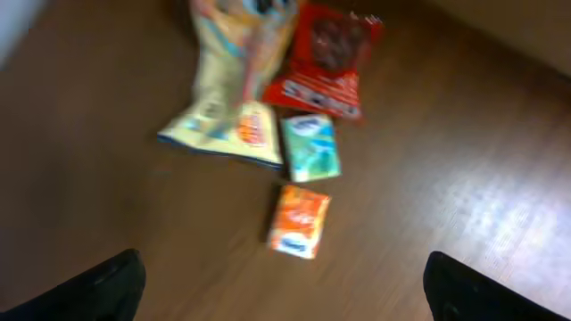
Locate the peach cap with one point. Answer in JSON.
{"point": null}
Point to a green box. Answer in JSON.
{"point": [310, 146]}
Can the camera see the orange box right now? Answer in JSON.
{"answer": true}
